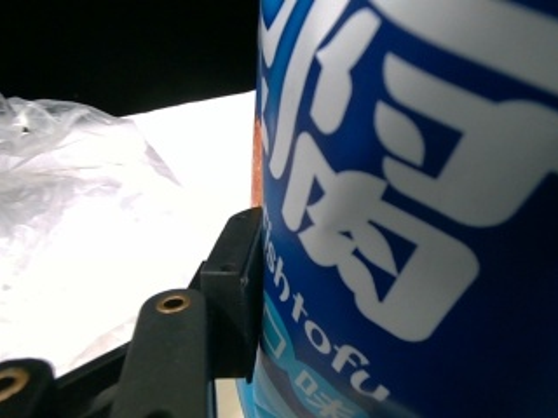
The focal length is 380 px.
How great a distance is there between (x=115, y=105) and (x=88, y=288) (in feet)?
1.141

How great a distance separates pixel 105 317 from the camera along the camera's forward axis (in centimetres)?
31.0

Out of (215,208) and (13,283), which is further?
(215,208)

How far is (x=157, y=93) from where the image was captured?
60.8 cm

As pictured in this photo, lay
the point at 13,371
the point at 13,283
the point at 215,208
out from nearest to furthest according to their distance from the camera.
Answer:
the point at 13,371, the point at 13,283, the point at 215,208

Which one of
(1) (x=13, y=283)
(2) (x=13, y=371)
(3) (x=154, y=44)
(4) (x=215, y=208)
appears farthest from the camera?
(3) (x=154, y=44)

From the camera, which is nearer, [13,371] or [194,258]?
[13,371]

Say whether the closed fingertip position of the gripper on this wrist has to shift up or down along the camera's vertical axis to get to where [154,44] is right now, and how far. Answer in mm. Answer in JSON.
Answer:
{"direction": "up", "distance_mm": 248}

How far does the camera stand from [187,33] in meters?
0.582

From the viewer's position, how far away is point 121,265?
0.344 m

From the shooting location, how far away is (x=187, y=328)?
6.9 cm

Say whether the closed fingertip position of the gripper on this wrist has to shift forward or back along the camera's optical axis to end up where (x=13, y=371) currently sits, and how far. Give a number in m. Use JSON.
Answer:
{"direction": "back", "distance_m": 0.049}

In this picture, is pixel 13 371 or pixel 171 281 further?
pixel 171 281

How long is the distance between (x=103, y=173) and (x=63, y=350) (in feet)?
0.548

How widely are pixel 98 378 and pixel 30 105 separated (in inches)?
13.93

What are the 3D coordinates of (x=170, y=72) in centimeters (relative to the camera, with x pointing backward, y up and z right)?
(-60.0, 21.2, -16.7)

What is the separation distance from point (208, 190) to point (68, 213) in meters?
0.135

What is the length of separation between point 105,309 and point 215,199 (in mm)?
156

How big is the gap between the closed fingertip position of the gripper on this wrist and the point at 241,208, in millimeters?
311

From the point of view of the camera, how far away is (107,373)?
2.84 inches

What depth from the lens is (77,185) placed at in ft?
1.265

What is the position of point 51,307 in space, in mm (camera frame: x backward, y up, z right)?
(-319, -79, -182)

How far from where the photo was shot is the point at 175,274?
339 mm

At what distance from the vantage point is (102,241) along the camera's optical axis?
364mm

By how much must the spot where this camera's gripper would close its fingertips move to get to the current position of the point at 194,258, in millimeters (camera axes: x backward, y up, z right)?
(-246, -39, -95)

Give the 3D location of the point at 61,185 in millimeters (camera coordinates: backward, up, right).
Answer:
(-386, 23, -210)

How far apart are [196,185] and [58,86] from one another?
10.72 inches
